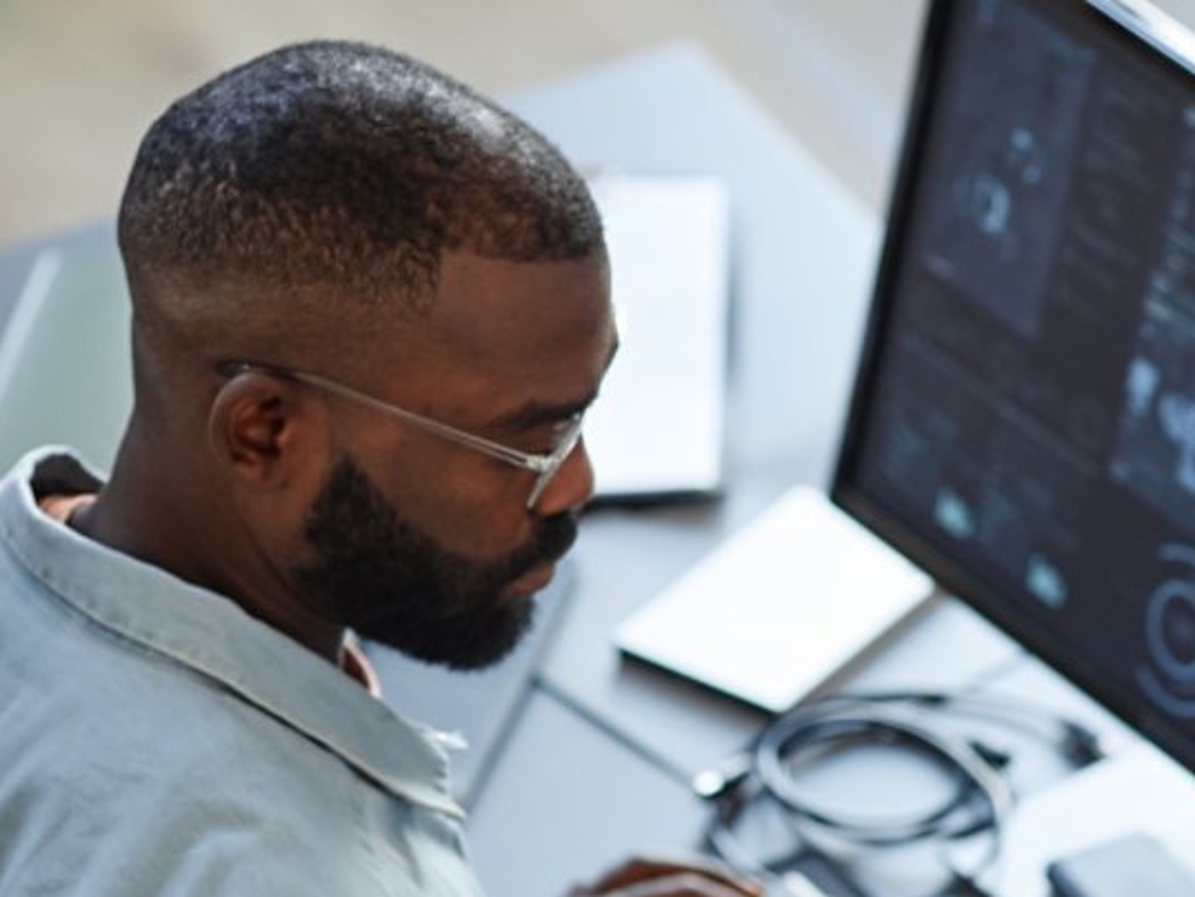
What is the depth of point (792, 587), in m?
2.861
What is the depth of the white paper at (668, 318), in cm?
304.4
